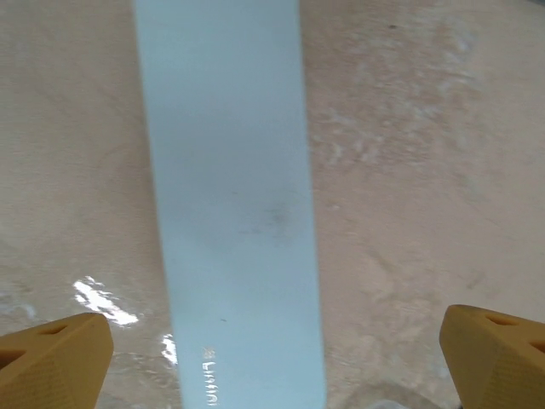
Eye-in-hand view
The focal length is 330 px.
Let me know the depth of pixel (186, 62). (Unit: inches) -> 5.0 inches.
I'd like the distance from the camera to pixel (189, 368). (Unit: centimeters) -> The camera is 13.8 centimeters from pixel (189, 368).
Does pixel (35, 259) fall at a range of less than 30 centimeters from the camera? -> Yep.
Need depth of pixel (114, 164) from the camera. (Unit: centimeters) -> Estimated at 15.1 centimeters.
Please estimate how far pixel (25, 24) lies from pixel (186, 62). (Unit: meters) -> approx 0.076 meters
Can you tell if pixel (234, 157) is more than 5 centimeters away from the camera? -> Yep.
